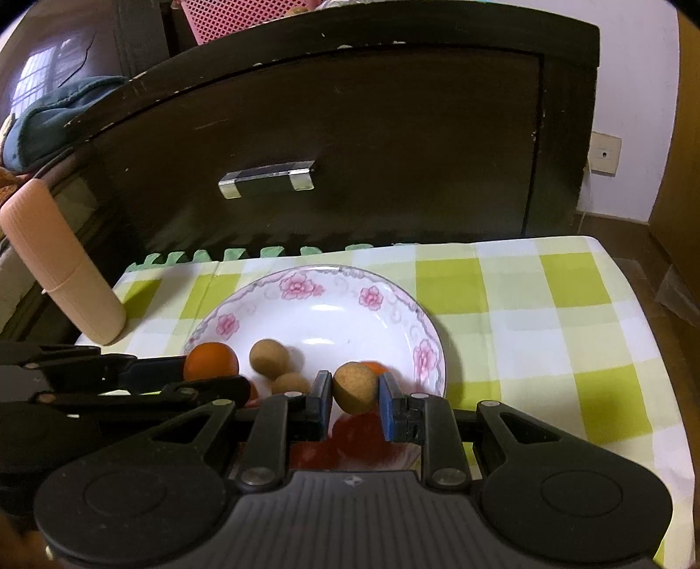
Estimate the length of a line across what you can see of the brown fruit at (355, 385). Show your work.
Actual span ~ 2.3 cm
Edge pixels: (355, 362), (355, 414)
Span in the image = 414 - 362 = 52 px
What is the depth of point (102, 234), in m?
0.349
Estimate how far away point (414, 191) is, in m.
0.256
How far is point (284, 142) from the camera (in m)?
0.241
